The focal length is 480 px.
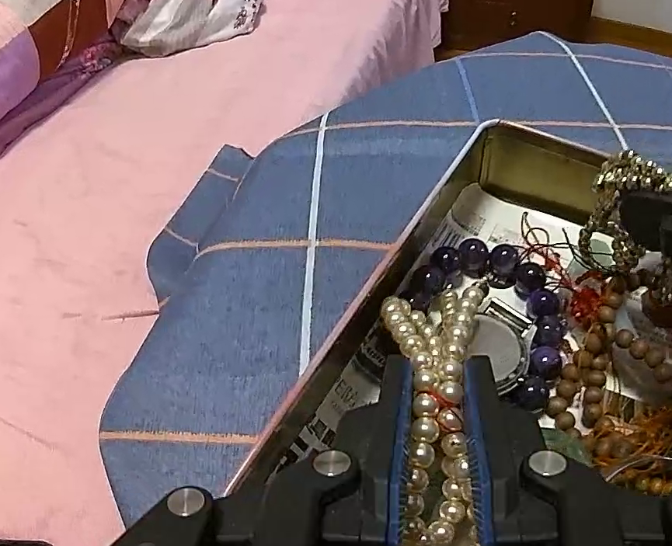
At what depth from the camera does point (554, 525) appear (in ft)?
0.204

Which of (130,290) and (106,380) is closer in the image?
(106,380)

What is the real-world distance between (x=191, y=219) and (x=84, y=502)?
0.262 meters

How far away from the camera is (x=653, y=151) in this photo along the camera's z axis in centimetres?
23.8

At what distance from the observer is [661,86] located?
281 millimetres

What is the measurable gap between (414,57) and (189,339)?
38.69 inches

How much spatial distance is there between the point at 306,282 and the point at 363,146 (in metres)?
0.094

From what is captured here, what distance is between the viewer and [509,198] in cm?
22.5

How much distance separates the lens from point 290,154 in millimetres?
254

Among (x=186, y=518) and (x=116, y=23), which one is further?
(x=116, y=23)

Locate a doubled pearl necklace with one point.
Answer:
(440, 396)

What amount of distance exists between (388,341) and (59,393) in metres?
0.320

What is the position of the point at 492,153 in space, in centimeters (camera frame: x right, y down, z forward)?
(7.2, -5.6, 21.1)

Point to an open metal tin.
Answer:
[510,147]

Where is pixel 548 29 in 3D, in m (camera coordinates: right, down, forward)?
(0.694, -0.837, 1.366)

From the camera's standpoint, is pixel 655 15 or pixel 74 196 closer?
pixel 74 196

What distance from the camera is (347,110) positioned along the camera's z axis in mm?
282

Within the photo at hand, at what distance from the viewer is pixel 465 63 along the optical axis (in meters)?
0.304

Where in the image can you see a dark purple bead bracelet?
[526,276]

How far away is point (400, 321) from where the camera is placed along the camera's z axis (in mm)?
139
